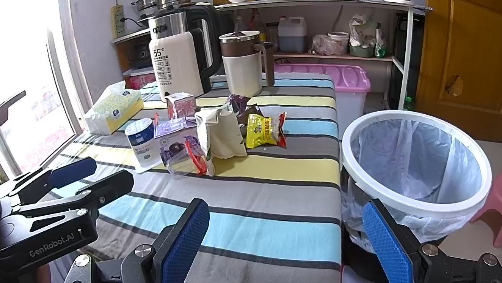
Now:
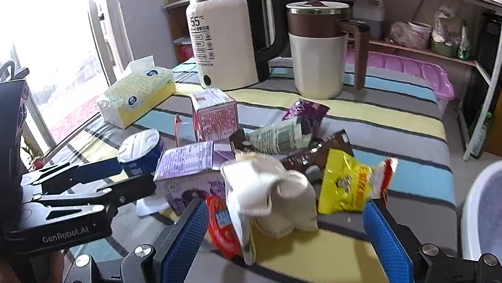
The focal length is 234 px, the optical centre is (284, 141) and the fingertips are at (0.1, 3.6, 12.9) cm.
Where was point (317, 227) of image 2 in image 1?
[246, 154]
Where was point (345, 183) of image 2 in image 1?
[258, 128]
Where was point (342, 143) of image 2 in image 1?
[255, 110]
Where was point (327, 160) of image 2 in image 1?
[248, 120]
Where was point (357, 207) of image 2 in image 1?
[267, 140]
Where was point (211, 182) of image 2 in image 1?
[186, 137]
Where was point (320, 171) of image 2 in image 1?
[245, 126]
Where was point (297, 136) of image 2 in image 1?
[230, 111]
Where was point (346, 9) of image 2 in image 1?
[258, 35]
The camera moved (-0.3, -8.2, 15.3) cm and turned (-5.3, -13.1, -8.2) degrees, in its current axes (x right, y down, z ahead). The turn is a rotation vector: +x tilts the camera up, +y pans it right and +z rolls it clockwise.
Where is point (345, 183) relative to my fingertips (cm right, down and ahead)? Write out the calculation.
In image 1: (258, 128)
Lens distortion: small
With the camera's turn undone = (258, 128) rotated by (5.3, 13.1, 8.2) degrees = (315, 106)
Parallax in y = 106 − 183 = -77 px
Pixels from centre = 106 − 141 = -35 px
Depth = (focal length × move down − pixels from centre × move ahead) ÷ parallax = (234 × (-8.2) − (-35) × 15.3) ÷ (-77) = (-1918.8 − (-535.5)) ÷ (-77) = -1383.3 ÷ (-77) = 18.0 cm
Right of the camera ≈ 4.9 cm
Down from the camera ≈ 3.3 cm
From the fingertips = (right, down, depth) − fingertips = (4.9, 3.3, 18.0) − (0.1, 3.6, 12.9) = (4.8, -0.3, 5.1) cm
Between the fingers? no
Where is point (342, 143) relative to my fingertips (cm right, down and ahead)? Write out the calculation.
In image 1: (255, 110)
Lens distortion: small
With the camera's turn undone = (255, 110) rotated by (5.3, 13.1, 8.2) degrees = (315, 88)
Parallax in y = 88 − 143 = -55 px
Pixels from centre = 88 − 141 = -53 px
Depth = (focal length × move down − pixels from centre × move ahead) ÷ parallax = (234 × (-8.2) − (-53) × 15.3) ÷ (-55) = (-1918.8 − (-810.9)) ÷ (-55) = -1107.9 ÷ (-55) = 20.1 cm
Right of the camera ≈ 5.2 cm
Down from the camera ≈ 0.1 cm
From the fingertips = (right, down, depth) − fingertips = (5.2, 0.1, 20.1) − (0.1, 3.6, 12.9) = (5.1, -3.5, 7.2) cm
Between the fingers? no
